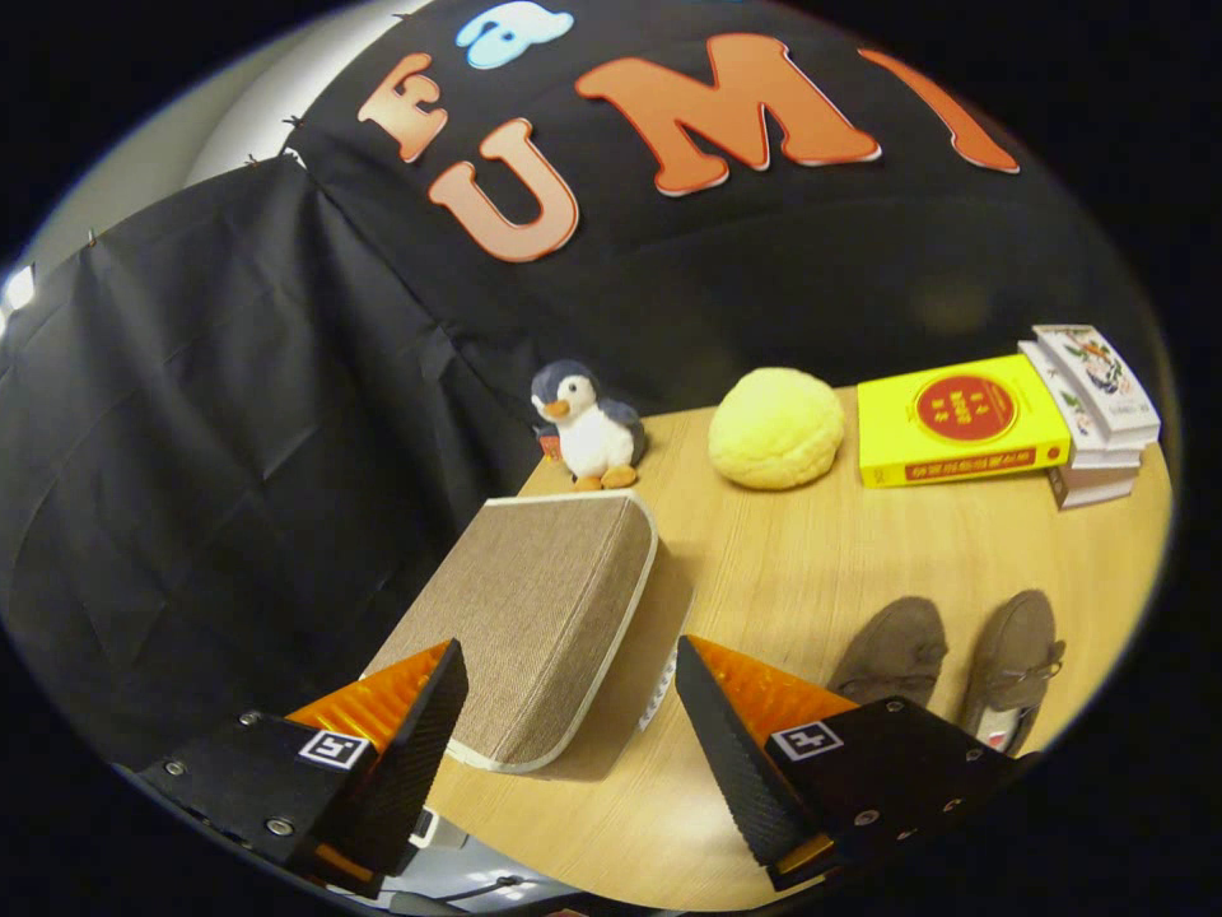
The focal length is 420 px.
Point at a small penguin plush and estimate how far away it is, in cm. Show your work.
Pixel: (601, 428)
Edges: (558, 440), (628, 405)
Span in the image = sqrt((628 - 558)**2 + (440 - 405)**2) = 78 px
True span ~ 12.1 cm
Distance from the camera = focal length * true span / span in the image = 420 * 12.1 / 78 = 65.2 cm
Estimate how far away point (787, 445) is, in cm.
41.5
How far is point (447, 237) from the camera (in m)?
0.741
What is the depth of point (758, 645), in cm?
33.7
